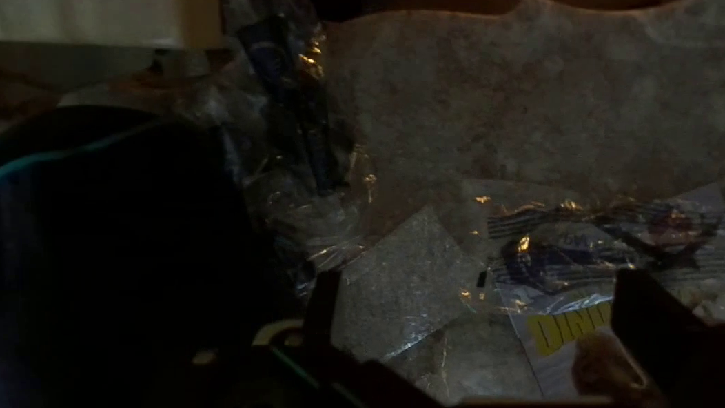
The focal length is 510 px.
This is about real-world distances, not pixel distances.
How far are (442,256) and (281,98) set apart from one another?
0.517 ft

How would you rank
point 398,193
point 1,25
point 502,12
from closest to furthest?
point 1,25 → point 502,12 → point 398,193

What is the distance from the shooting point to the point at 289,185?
32.0cm

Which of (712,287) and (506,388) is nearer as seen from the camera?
(712,287)

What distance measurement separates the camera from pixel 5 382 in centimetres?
26.3

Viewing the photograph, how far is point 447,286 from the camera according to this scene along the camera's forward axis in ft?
1.215

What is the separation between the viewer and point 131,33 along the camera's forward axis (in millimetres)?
203

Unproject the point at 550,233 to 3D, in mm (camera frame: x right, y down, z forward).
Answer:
(129, 21, 341)

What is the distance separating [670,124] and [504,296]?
0.156 metres

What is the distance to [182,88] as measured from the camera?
1.062 feet

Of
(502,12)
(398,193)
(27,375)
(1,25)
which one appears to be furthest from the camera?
(398,193)

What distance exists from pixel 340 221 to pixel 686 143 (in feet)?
0.720

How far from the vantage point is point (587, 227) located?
1.093 ft

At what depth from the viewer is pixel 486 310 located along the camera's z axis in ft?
1.213

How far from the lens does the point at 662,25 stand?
288 millimetres

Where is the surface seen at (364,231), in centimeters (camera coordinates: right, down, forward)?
(0.1, 2.0, 35.8)

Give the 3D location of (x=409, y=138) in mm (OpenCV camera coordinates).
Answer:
(32, -44, 342)

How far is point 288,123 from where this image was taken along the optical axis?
313mm

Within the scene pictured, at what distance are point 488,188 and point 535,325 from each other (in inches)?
4.34

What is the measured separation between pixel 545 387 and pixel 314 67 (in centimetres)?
28.8

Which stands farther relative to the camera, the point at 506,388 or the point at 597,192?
the point at 506,388

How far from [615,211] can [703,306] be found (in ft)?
0.291
